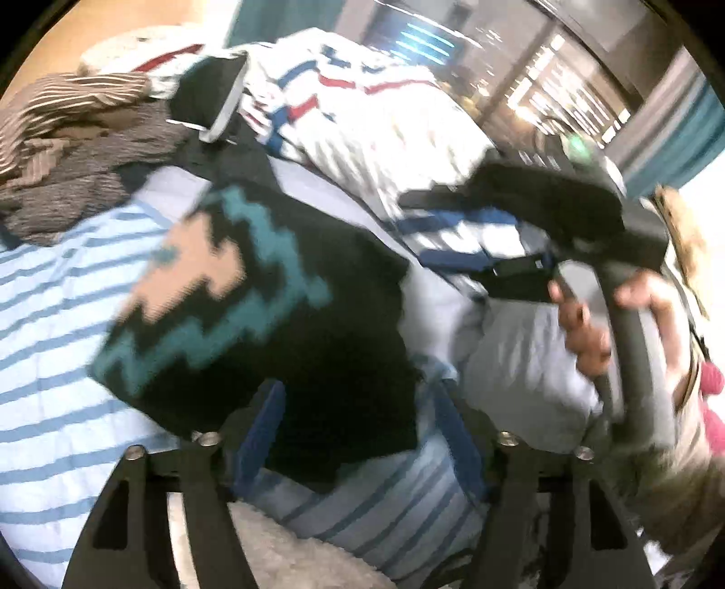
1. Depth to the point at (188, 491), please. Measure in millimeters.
54
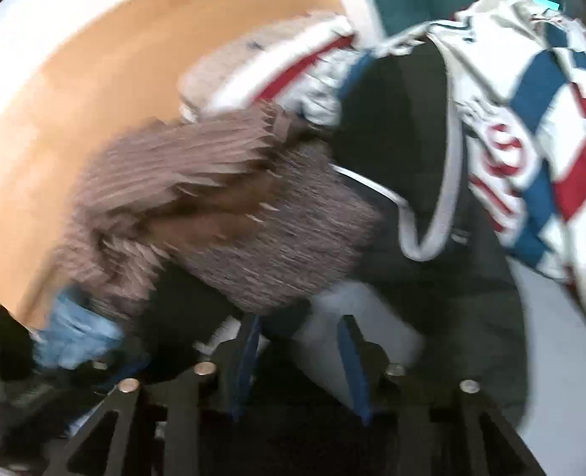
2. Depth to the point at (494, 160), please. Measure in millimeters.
163
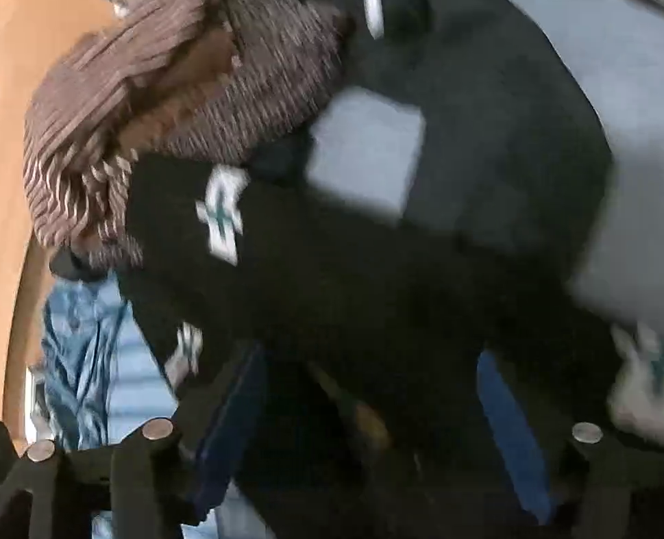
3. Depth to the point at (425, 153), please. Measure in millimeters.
252
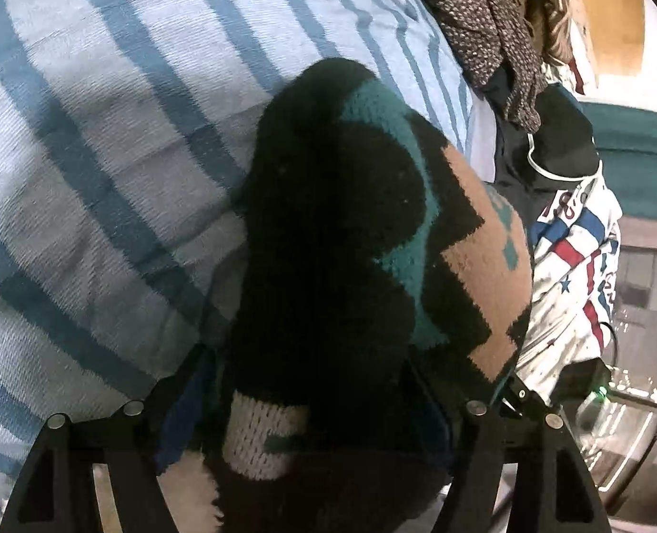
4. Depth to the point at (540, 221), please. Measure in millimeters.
405
